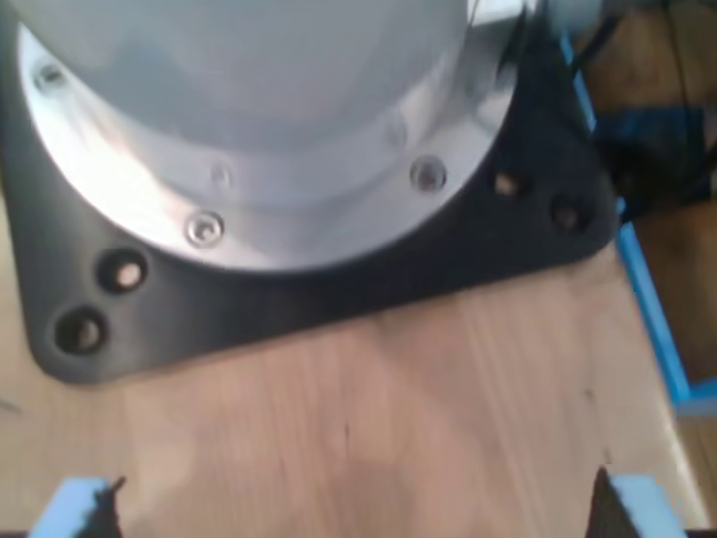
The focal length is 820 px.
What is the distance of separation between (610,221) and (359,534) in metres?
0.097

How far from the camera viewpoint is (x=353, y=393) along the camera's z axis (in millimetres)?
198

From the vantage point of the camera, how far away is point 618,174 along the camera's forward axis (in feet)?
0.671

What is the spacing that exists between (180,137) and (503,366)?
109mm

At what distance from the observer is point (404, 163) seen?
0.512 ft

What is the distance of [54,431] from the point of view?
7.72 inches

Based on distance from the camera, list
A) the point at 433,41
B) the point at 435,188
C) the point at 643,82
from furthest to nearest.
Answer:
1. the point at 643,82
2. the point at 435,188
3. the point at 433,41

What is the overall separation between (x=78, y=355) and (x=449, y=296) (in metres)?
0.089

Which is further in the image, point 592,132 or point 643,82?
point 643,82

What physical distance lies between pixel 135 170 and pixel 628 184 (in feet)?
0.402

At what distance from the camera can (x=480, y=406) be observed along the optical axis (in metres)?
0.197

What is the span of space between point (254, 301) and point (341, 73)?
0.086m

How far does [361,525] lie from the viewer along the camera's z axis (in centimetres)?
19.2

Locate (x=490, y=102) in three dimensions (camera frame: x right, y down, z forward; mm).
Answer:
(29, -37, 182)

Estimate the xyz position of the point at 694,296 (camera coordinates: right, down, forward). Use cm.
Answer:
(38.8, 3.2, 94.5)

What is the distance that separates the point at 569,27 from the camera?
0.168m

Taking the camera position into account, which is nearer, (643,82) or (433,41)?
(433,41)

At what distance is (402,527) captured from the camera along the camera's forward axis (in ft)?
0.630

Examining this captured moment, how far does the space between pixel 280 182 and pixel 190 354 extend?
7.0 centimetres

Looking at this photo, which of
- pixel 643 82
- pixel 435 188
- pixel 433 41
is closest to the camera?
pixel 433 41

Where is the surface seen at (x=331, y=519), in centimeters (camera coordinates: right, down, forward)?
(-0.6, 5.9, 19.2)

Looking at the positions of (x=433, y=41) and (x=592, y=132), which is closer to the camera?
(x=433, y=41)

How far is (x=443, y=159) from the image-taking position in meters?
0.178
